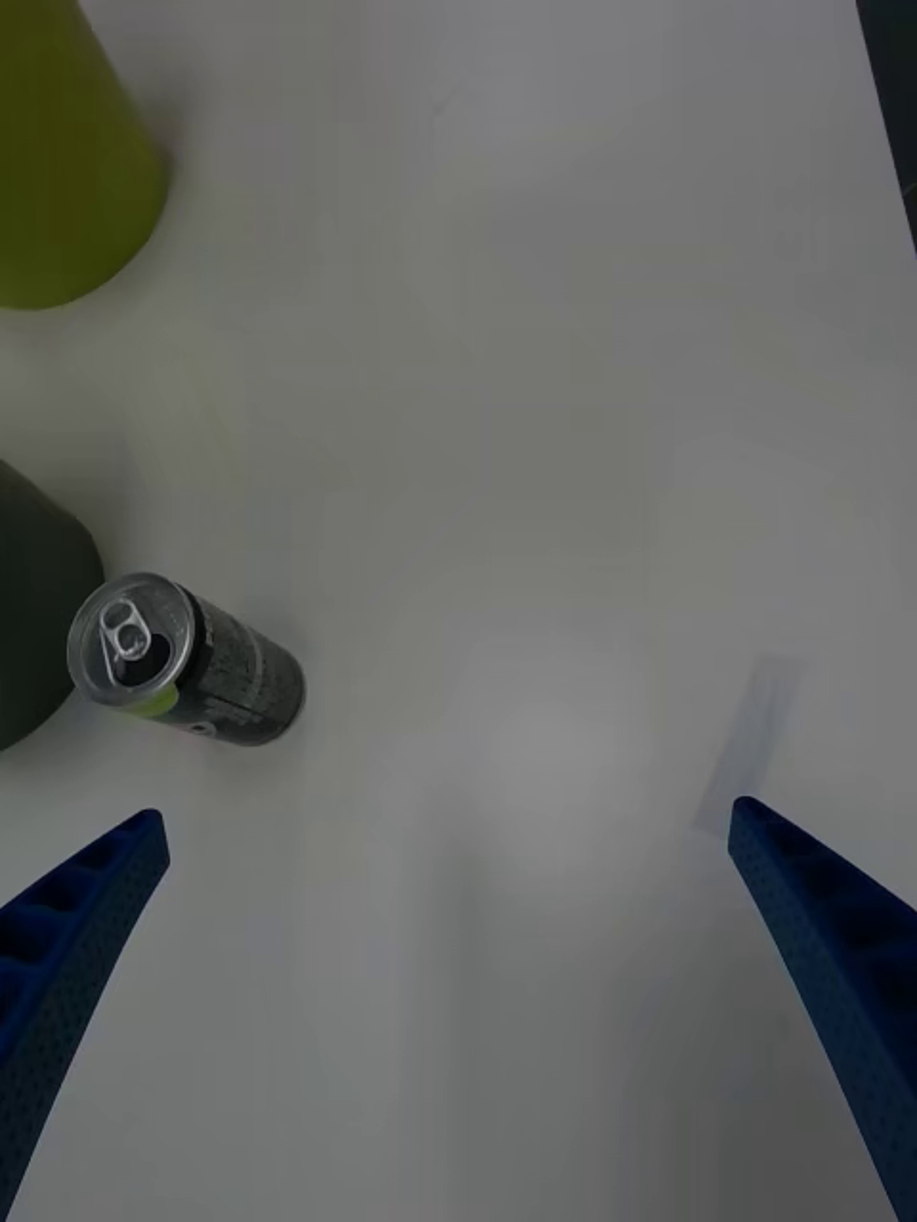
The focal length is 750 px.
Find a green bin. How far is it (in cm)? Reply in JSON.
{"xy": [67, 163], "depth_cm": 41.3}
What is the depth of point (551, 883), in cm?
31.7
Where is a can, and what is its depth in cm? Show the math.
Location: (186, 665)
Edges: (167, 725), (207, 603)
Size in the image = sqrt((207 - 167)**2 + (725 - 603)**2) = 128 px
True size ~ 5.0 cm
Depth = focal length * true size / size in the image = 750 * 5.0 / 128 = 29.3 cm
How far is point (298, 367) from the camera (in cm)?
42.2
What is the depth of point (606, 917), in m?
0.309
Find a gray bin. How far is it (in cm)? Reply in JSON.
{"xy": [37, 611], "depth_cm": 35.3}
